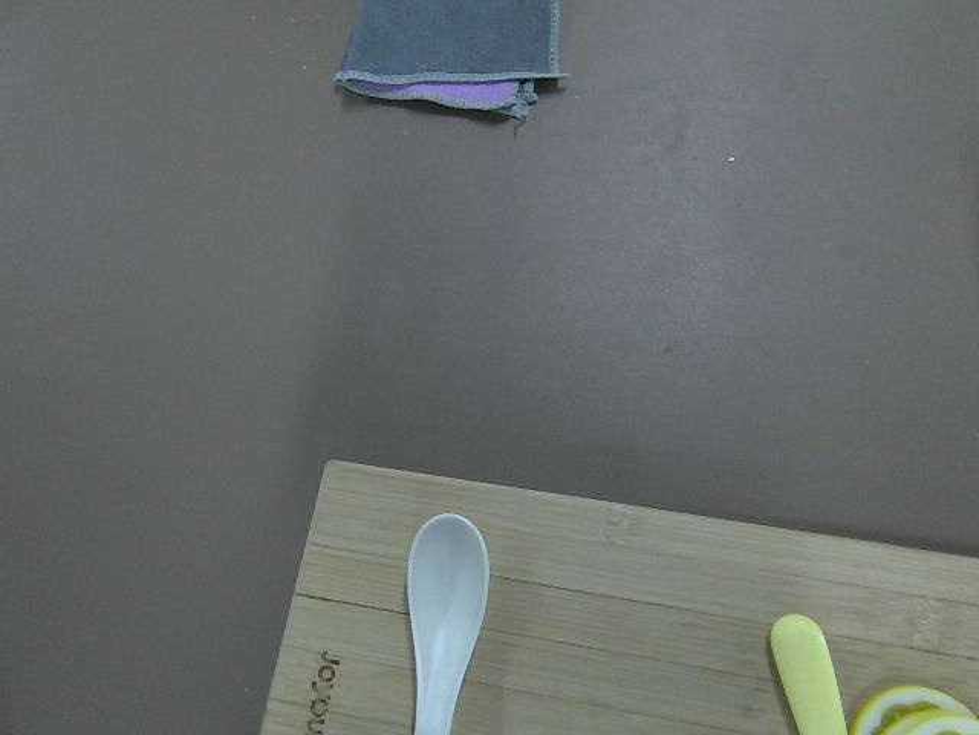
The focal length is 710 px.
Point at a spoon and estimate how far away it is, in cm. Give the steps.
Pixel: (447, 559)
Opposite edges: (412, 624), (481, 624)
Span in the image = 481 − 412 = 69 px
True span ≈ 3.0 cm
Depth = focal length × true span / span in the image = 710 × 3.0 / 69 = 30.9 cm
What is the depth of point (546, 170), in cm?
41.1
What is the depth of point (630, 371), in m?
0.366
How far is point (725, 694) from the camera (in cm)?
29.9
